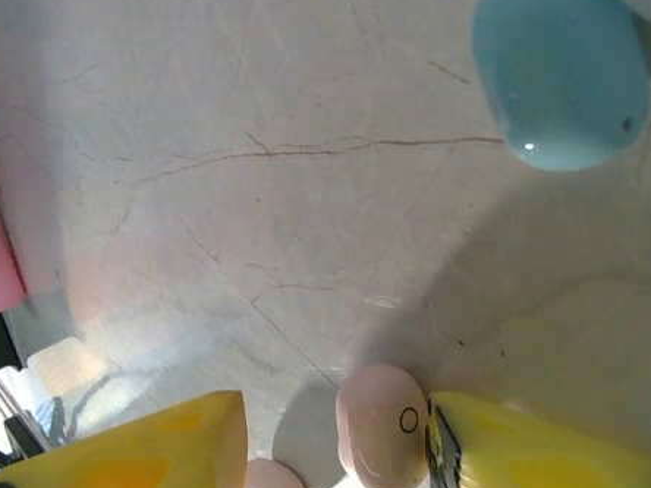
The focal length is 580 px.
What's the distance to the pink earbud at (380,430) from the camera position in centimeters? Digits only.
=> 9.7
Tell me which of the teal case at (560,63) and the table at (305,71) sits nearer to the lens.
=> teal case
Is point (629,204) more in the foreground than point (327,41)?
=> yes
